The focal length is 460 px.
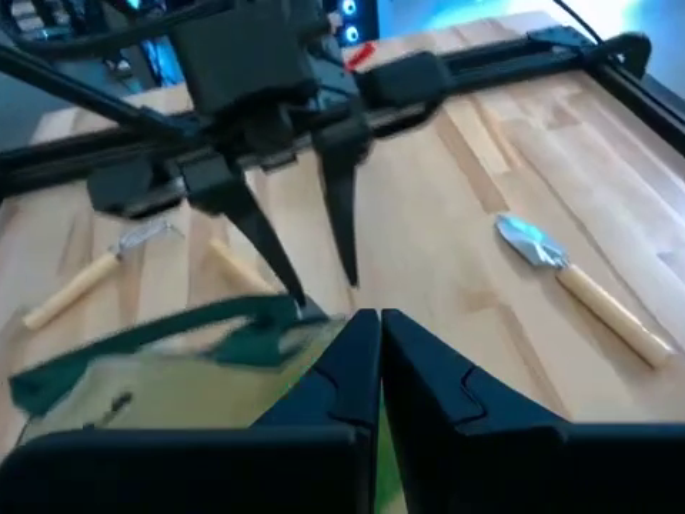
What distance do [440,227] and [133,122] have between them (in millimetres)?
358

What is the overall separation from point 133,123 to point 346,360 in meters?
0.527

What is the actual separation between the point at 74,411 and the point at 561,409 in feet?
0.935

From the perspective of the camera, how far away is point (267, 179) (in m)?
0.511

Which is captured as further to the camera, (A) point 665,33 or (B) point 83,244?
(A) point 665,33

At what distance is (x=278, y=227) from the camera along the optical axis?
458mm

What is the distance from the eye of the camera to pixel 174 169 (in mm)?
232

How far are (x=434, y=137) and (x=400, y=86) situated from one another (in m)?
0.306

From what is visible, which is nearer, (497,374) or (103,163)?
(497,374)

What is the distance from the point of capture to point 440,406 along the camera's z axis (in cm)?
6.6

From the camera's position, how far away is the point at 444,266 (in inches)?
15.74

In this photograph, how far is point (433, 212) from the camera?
1.454ft

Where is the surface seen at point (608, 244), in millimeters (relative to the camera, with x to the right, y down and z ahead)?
(225, -10, 391)

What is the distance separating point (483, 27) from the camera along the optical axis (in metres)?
0.651

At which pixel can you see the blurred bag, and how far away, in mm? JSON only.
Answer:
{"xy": [160, 373], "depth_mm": 206}

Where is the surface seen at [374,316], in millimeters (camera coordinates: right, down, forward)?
(7, 13, 101)

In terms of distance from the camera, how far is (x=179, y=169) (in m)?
0.231
